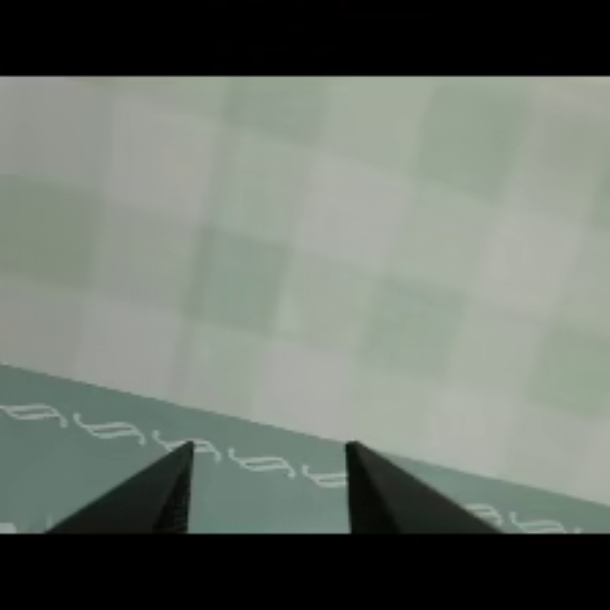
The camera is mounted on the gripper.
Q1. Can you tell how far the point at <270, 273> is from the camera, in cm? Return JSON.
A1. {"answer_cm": 27.8}

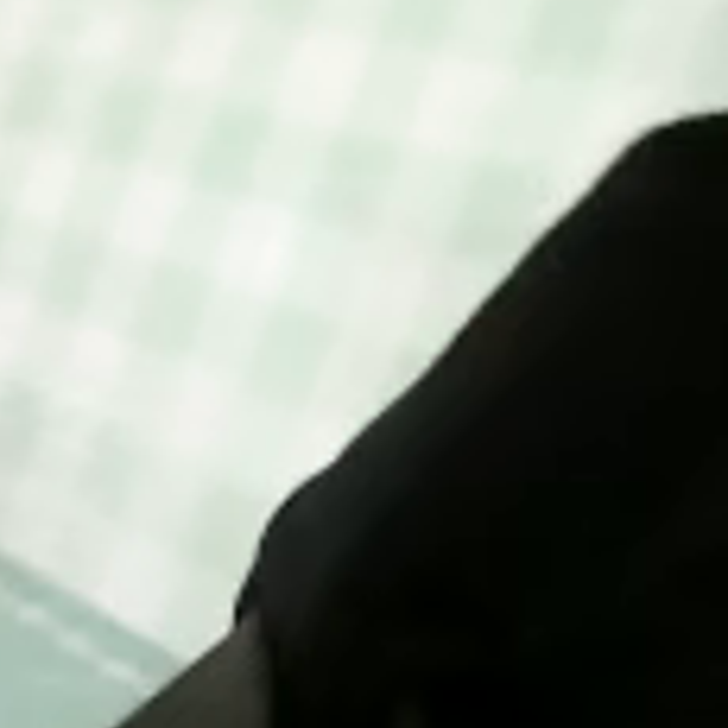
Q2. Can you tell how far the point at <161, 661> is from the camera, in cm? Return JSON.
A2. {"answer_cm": 66.8}

